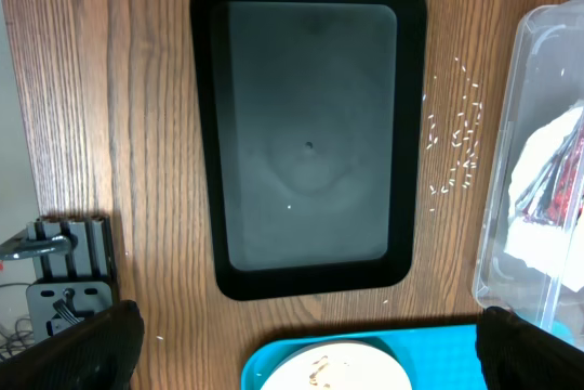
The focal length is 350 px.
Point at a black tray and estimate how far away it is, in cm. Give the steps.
Position in the image: (308, 65)
Edge pixels: (203, 150), (417, 150)
Size in pixels = 417 − 203 = 214 px
True size ≈ 20.7 cm
Depth = focal length × true size / size in pixels = 350 × 20.7 / 214 = 33.9 cm
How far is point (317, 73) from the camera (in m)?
0.319
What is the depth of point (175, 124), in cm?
31.1
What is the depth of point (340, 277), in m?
0.372
